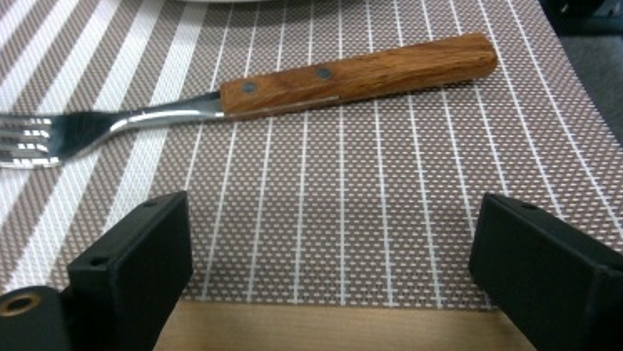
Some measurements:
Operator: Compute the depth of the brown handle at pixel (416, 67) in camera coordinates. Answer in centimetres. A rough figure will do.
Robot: 12 cm or so.
